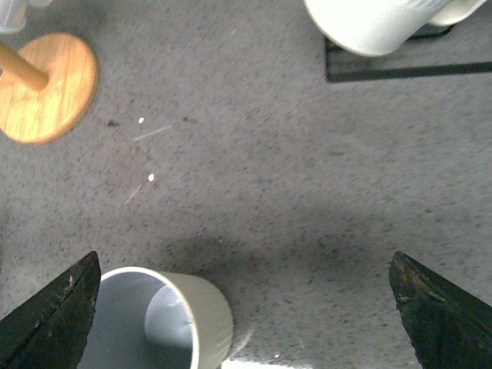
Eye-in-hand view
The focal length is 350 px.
1. Along the gripper's pointing direction, how far is the fingertip plane from the cup located at (x=160, y=336) (centimetres)? No need to be exact. Spell it out.
Ten centimetres.
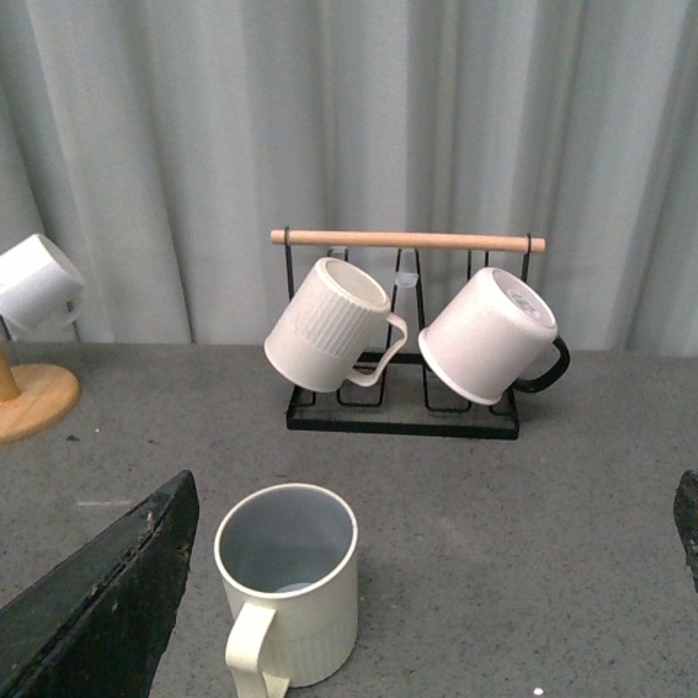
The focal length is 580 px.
2. Along the gripper's pointing direction, how far is the fingertip plane from the cup located at (x=287, y=538) (centimetres)? No need to be exact. Spell it out.
Twenty centimetres.
